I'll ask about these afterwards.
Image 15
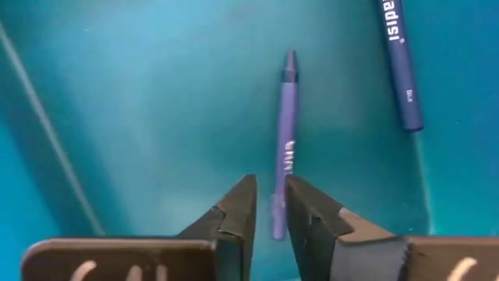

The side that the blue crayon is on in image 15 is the right.
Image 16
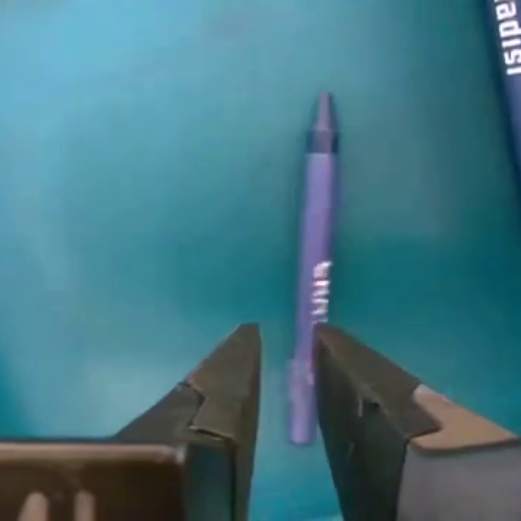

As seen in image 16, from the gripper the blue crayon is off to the right.
